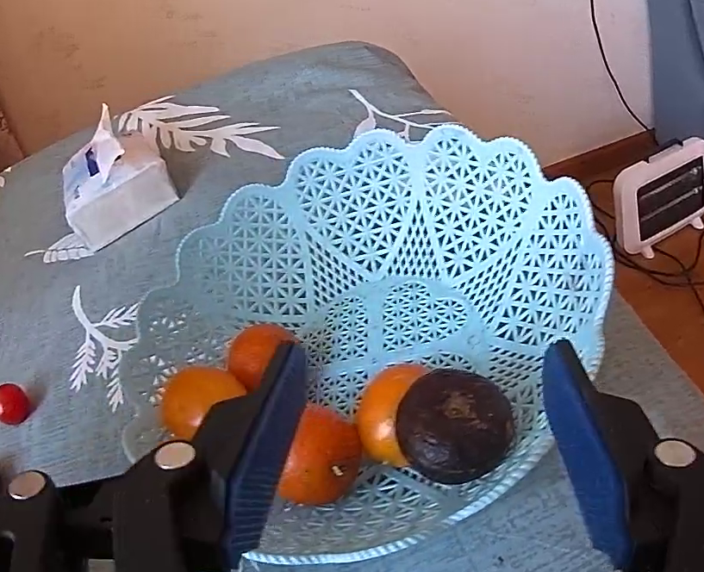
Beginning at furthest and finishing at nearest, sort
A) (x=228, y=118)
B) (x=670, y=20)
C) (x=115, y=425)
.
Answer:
1. (x=670, y=20)
2. (x=228, y=118)
3. (x=115, y=425)

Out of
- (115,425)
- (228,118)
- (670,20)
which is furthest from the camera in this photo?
(670,20)

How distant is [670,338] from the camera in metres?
1.009

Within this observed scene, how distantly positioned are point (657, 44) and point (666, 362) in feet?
4.690

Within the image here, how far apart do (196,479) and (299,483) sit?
111 millimetres

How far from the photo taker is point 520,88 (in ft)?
4.205

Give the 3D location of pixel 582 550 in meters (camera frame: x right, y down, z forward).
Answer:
(0.076, 0.095, 0.155)

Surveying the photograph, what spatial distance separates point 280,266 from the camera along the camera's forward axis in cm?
29.5

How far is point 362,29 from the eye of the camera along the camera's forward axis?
112.4cm

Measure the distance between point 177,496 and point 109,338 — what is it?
0.284 m

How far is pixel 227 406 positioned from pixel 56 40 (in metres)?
1.250

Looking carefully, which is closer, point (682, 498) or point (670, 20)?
point (682, 498)

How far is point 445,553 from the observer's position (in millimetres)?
176

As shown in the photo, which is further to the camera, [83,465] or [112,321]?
[112,321]

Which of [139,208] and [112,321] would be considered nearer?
[112,321]

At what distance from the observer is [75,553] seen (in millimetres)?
70

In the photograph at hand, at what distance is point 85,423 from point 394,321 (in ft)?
0.627

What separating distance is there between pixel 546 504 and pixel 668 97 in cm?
151.7

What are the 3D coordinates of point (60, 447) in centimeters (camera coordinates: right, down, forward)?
(-17.2, 9.8, 26.8)

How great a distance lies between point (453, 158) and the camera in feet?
0.842

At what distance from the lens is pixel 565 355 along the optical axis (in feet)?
0.342

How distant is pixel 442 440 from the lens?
16.3 centimetres

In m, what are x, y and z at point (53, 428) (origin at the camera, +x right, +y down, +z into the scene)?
(-0.184, 0.091, 0.281)
